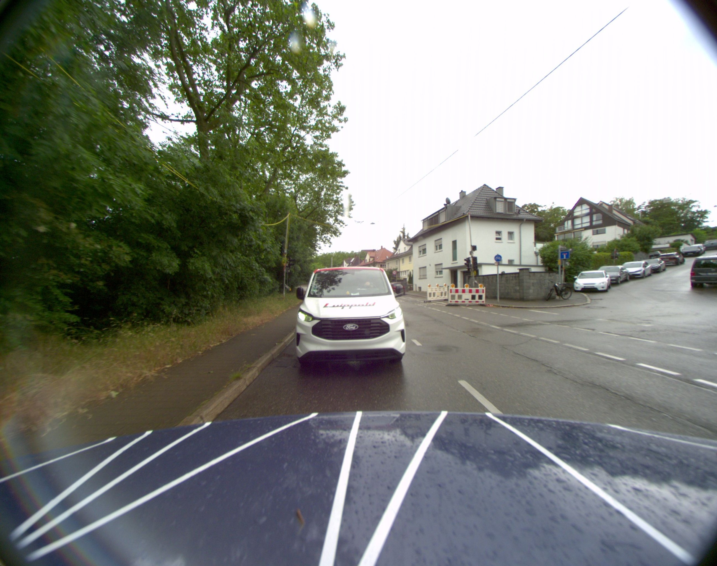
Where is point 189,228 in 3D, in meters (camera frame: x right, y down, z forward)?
(-4.29, -1.43, 6.32)

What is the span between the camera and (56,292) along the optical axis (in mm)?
3814

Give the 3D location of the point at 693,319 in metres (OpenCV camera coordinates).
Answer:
(11.26, 1.15, 8.49)

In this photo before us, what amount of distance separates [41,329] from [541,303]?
18316mm

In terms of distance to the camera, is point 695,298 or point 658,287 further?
point 658,287

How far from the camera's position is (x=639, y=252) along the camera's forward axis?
111 ft

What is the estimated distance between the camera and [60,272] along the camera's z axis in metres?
4.29

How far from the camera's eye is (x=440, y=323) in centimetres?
961

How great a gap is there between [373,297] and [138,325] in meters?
5.97

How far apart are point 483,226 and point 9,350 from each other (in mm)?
28006

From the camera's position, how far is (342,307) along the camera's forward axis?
4459mm

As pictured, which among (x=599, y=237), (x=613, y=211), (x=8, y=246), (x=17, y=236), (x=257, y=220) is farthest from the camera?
(x=613, y=211)

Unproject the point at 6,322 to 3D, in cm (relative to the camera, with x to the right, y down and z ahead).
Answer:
(-476, 50, 339)

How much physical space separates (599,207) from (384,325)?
6696 centimetres

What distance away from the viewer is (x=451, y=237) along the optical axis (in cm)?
2702

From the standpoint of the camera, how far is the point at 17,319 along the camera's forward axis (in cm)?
362

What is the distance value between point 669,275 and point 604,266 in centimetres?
475

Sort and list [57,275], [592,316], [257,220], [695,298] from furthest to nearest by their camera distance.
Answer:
[695,298] → [592,316] → [257,220] → [57,275]

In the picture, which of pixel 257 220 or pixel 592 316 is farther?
pixel 592 316

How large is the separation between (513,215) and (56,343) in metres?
30.3

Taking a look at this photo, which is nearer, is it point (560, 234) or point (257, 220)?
point (257, 220)

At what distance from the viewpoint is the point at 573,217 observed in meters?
53.6

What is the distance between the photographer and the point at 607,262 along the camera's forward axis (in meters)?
26.1
